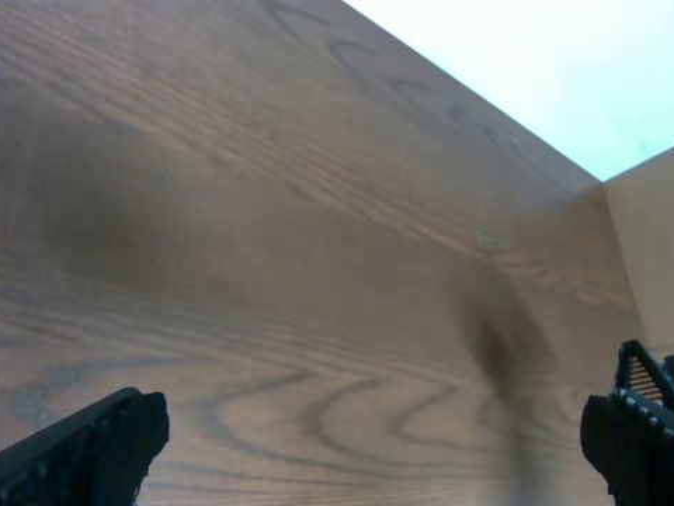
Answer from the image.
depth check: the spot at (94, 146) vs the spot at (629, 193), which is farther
The spot at (629, 193)
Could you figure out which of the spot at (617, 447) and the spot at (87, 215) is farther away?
The spot at (87, 215)
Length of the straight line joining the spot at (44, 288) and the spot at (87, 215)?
Roughly 62mm
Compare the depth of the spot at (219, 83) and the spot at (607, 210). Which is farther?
The spot at (607, 210)
